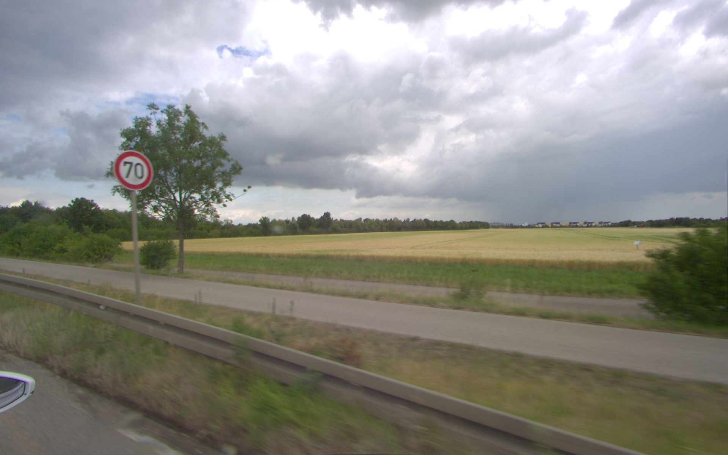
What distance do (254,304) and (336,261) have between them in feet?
51.4

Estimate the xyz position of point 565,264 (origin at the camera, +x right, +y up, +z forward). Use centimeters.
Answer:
(1009, -143, 1867)

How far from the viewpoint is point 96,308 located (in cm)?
491

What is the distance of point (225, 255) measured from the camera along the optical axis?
31073 mm

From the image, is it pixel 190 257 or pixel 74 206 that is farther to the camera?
pixel 74 206

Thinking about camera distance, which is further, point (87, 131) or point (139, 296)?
point (139, 296)

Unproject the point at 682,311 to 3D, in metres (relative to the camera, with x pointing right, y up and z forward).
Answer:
(6.26, -1.46, 7.34)

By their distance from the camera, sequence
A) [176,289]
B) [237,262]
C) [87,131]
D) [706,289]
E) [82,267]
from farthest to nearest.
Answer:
1. [237,262]
2. [82,267]
3. [176,289]
4. [706,289]
5. [87,131]

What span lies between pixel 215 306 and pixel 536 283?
1155 cm

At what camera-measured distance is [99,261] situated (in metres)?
18.9

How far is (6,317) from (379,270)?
14771 millimetres

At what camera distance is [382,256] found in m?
24.4

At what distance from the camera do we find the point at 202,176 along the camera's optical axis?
14.2 m

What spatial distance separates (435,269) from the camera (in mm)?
19142

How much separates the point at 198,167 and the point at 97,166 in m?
9.00

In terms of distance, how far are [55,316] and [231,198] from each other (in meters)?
10.8

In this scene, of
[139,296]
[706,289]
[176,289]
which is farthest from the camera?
[176,289]

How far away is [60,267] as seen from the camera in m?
16.6

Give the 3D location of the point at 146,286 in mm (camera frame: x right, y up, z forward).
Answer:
(-6472, -1483, 11057)

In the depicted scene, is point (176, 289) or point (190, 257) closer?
point (176, 289)

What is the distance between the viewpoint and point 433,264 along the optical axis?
2165 centimetres

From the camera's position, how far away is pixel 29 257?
2208 centimetres

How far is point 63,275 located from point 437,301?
45.5ft
